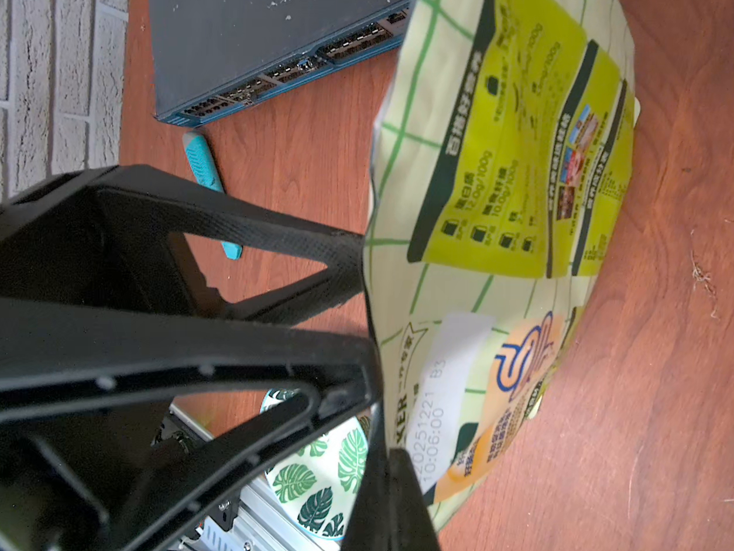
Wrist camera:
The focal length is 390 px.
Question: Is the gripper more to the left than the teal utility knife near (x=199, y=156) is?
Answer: nope

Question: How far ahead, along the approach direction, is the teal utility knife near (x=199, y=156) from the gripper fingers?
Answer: 38.6 cm

